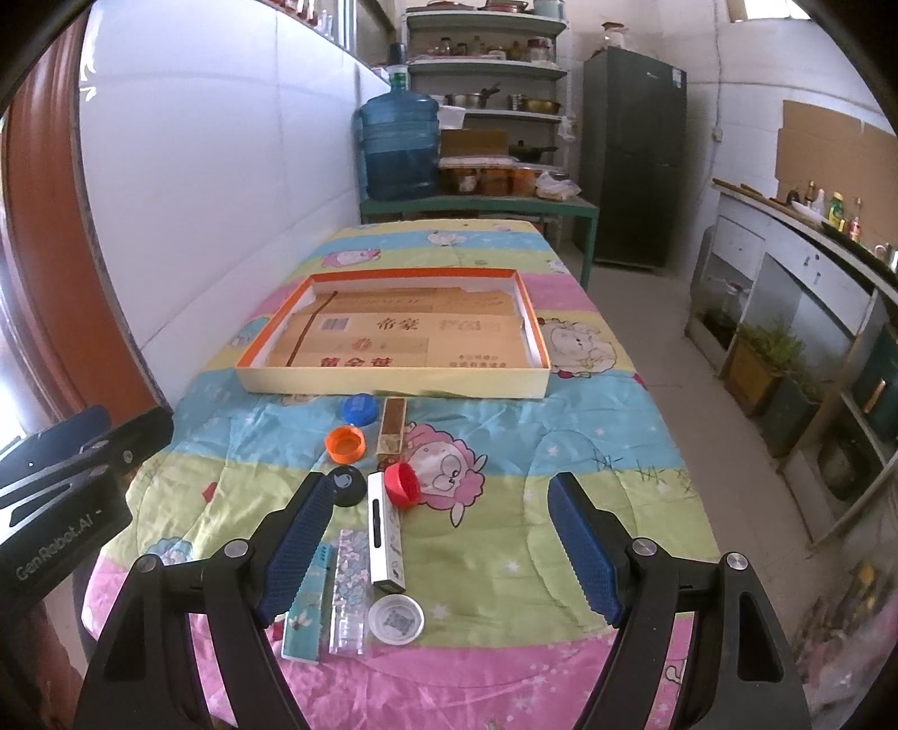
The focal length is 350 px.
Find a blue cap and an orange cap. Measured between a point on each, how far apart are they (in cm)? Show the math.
Blue cap: pixel (360, 407), depth ≈ 28.3 cm
Orange cap: pixel (346, 442), depth ≈ 26.7 cm
Gap in the image plane ≈ 2.8 cm
Depth gap = 28.3 − 26.7 = 1.6 cm
Distance = √(gap in the image plane² + depth gap²) = √(2.8² + 1.6²) = 3.2 cm
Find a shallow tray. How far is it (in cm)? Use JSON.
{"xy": [393, 374], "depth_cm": 29.3}
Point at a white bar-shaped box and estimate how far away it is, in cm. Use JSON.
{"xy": [385, 542], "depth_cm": 18.3}
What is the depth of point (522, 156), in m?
1.811
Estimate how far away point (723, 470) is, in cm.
79.2
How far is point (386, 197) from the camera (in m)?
1.038
